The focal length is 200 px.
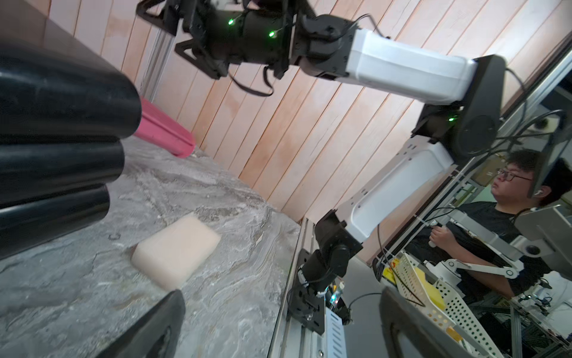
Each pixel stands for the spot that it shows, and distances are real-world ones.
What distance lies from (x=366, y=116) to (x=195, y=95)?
595 millimetres

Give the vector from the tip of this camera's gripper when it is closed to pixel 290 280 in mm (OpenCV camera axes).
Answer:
(20, 132, 306)

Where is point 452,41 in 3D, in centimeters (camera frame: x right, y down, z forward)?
(47.6, -36.8, 55.3)

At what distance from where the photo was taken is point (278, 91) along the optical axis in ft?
2.197

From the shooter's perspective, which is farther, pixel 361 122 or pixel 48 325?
pixel 361 122

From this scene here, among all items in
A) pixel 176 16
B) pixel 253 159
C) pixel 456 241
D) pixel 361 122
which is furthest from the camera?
pixel 456 241

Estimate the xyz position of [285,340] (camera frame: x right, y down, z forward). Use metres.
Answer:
(0.007, 0.214, 0.292)

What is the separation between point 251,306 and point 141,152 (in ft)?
1.274

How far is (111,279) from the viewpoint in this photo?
0.225m

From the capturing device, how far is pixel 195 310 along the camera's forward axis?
0.252 meters

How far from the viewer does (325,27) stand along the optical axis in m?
0.239

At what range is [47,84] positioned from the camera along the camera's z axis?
151 mm

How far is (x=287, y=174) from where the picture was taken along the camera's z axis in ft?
2.335

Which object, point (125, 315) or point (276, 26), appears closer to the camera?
point (125, 315)

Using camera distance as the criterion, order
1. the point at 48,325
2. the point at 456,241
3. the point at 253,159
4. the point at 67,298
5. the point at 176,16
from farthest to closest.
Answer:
1. the point at 456,241
2. the point at 253,159
3. the point at 176,16
4. the point at 67,298
5. the point at 48,325

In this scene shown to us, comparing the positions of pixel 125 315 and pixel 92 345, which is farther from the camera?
pixel 125 315

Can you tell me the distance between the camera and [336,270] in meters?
0.362

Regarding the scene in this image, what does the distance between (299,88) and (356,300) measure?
23.27 inches

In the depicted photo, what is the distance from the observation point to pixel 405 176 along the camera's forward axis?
334 mm

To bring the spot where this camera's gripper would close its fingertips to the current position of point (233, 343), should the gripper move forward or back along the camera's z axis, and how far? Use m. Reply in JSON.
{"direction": "forward", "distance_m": 0.152}

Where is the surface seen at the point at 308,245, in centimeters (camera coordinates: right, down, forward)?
(7.6, 16.4, 56.3)

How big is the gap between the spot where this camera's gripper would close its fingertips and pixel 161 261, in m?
0.218

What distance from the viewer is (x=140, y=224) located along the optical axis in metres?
0.305

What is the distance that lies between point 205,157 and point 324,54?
492 mm

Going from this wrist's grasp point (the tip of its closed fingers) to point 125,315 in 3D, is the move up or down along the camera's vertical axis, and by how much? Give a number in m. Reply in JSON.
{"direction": "down", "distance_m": 0.077}

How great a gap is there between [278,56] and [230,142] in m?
0.506

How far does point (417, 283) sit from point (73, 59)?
780 millimetres
